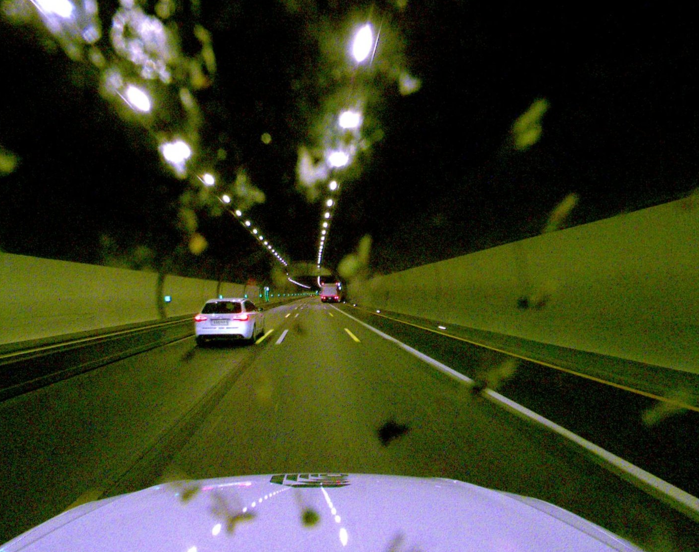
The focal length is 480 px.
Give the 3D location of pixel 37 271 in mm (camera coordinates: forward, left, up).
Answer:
(16621, 11534, 166)

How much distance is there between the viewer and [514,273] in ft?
53.8

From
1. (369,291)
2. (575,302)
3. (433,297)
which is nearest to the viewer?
(575,302)

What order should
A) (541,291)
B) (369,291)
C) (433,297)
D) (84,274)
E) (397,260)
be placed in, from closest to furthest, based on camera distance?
(541,291), (84,274), (433,297), (397,260), (369,291)

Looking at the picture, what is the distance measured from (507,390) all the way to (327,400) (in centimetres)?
288

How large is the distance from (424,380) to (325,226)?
114 ft

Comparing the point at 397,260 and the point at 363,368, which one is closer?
the point at 363,368

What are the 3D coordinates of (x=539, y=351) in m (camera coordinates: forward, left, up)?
(11.69, -4.39, -1.77)

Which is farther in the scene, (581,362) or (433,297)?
(433,297)

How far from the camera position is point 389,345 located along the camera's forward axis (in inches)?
548

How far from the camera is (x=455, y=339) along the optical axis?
51.8 ft

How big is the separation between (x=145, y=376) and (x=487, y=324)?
12799 millimetres

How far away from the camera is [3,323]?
14.6 m

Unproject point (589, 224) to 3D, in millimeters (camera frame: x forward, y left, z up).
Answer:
(11821, -5497, 1164)

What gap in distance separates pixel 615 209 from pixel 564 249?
242 centimetres

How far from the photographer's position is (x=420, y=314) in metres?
28.6

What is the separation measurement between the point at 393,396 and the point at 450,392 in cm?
93

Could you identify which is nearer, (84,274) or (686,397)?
(686,397)

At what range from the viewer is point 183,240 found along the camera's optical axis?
31.3 meters

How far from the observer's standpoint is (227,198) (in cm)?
2858

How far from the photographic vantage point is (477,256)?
19366 mm

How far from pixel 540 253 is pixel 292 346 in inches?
300

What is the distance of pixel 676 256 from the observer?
30.8 ft
